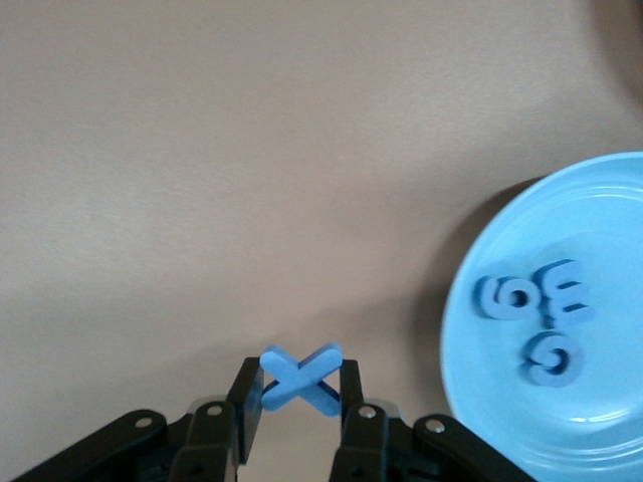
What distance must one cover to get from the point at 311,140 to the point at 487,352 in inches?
6.23

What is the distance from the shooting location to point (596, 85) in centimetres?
21.5

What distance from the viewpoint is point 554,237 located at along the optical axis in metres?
0.22

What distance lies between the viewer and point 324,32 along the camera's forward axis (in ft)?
0.69

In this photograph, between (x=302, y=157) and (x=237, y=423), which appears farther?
(x=302, y=157)

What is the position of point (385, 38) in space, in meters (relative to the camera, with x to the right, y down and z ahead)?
(0.033, -0.112, 0.210)

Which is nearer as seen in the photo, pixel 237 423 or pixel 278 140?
pixel 237 423

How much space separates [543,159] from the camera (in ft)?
0.72

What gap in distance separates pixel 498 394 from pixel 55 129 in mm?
292

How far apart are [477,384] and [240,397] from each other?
15.2 centimetres

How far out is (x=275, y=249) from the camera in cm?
22.1

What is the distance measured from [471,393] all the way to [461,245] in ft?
0.27

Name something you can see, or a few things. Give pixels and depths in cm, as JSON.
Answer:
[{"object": "blue plate", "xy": [603, 442], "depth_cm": 23.2}]

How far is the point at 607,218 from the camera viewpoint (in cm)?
21.8

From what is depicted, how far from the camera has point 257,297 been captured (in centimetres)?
22.4

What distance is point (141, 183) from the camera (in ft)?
0.71

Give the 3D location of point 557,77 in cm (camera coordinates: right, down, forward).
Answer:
(12.9, -9.3, 21.4)
